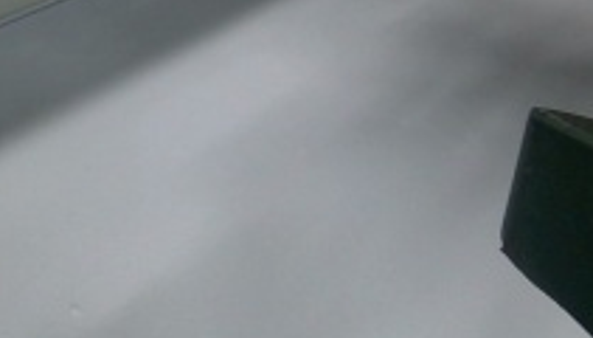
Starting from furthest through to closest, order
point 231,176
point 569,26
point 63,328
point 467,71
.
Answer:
point 569,26, point 467,71, point 231,176, point 63,328

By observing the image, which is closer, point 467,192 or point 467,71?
point 467,192

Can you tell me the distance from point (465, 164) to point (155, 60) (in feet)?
0.36

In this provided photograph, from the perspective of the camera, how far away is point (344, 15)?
0.25 m

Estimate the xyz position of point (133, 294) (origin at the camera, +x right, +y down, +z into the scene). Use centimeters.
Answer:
(-4.2, 3.2, 15.4)

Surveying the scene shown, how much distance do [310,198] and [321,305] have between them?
0.04m

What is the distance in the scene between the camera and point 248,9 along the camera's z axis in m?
0.24

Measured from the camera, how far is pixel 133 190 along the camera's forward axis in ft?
0.57

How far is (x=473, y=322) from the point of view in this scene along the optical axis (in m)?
0.18

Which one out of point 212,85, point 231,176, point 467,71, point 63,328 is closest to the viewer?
point 63,328

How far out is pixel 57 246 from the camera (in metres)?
0.15

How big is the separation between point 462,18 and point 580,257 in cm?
19.6

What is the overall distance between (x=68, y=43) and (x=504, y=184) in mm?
154

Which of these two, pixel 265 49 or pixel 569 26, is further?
pixel 569 26

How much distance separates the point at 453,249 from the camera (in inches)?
7.65

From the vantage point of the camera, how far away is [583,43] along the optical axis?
0.928ft

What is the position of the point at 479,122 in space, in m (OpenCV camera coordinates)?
(0.064, -0.017, 0.233)

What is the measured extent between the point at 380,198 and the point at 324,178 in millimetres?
18

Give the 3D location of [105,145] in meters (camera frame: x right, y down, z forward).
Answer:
(-0.058, -0.007, 0.179)

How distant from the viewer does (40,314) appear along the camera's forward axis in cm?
14.3

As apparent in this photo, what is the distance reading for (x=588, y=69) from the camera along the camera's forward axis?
27.2cm

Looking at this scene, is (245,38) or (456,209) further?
(245,38)

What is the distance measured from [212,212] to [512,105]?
0.13m
